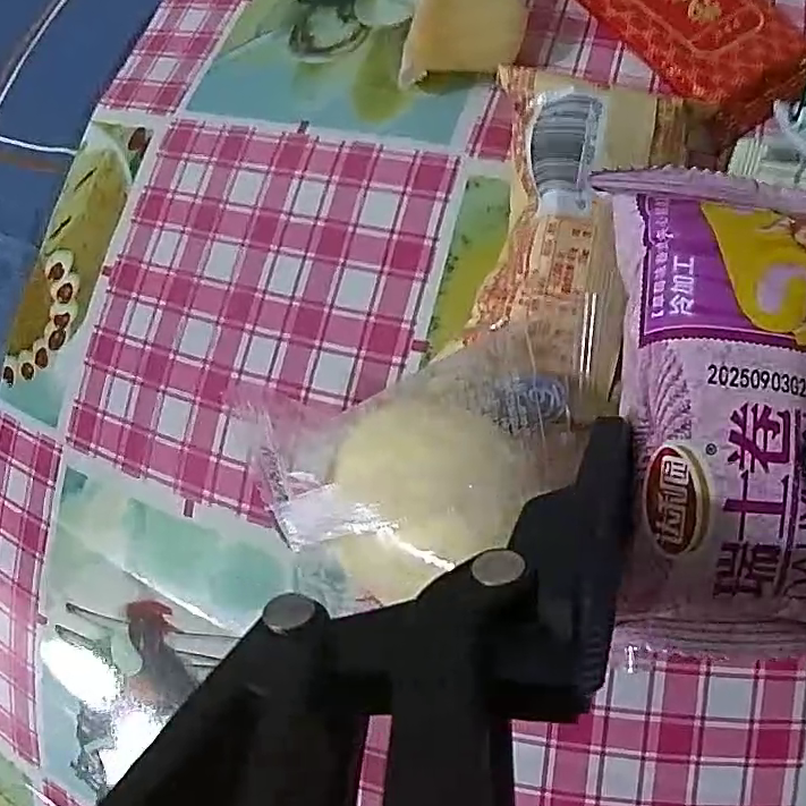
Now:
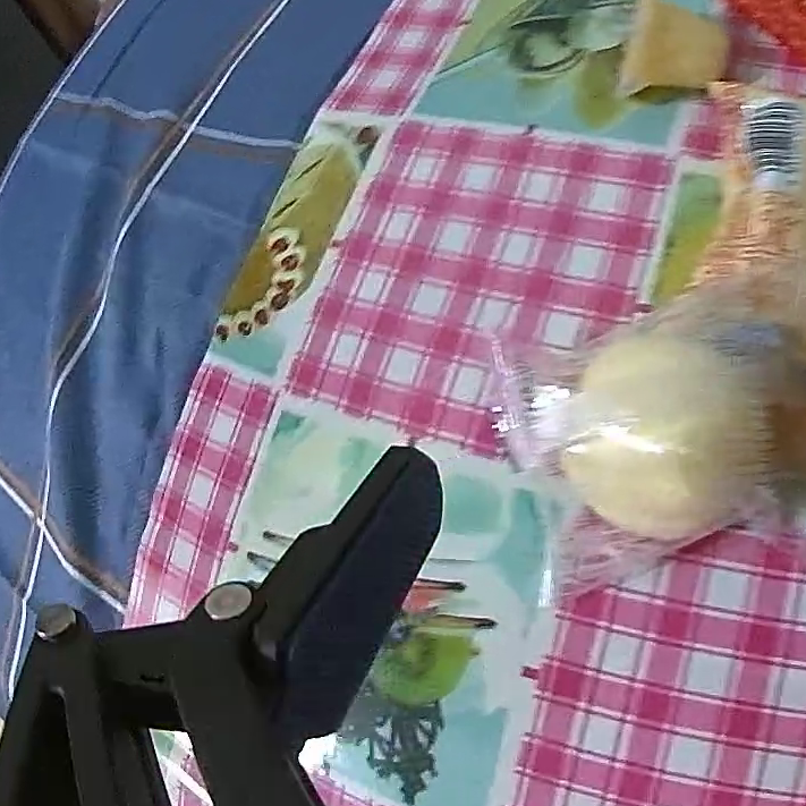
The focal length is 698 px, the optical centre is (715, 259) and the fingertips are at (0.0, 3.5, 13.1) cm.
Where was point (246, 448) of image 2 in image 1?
[39, 509]
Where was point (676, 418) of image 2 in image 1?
[439, 514]
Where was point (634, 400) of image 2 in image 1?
[391, 492]
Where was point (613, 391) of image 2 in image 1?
[368, 480]
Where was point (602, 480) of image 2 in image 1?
[373, 574]
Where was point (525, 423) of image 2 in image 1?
[294, 492]
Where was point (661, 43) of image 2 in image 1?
[445, 23]
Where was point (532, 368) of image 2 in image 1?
[299, 425]
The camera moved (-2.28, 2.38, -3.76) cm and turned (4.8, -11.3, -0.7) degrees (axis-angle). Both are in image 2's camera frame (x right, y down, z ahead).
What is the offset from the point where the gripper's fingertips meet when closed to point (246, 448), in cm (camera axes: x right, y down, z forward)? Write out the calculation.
In image 1: (39, 509)
Lens distortion: too large to triangulate
Depth by eye ~ 20.8 cm
Right of the camera ~ -17.3 cm
Down from the camera ~ 6.9 cm
From the fingertips = (right, down, depth) - fingertips = (-17.3, 6.9, 20.8) - (0.0, 3.5, 13.1) = (-17.3, 3.4, 7.7) cm
Between the fingers? no
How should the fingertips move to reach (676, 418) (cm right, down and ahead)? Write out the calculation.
In image 1: (439, 514)
Lens distortion: too large to triangulate
Depth by eye ~ 17.1 cm
Right of the camera = (x - centre x) * depth / focal length = (676 - 715) * 17.1 / 698 = -1.0 cm
Down from the camera = (y - centre y) * depth / focal length = (418 - 259) * 17.1 / 698 = 3.9 cm
From the fingertips = (right, down, depth) - fingertips = (-1.0, 3.9, 17.1) - (0.0, 3.5, 13.1) = (-1.0, 0.4, 4.0) cm
Between the fingers? no
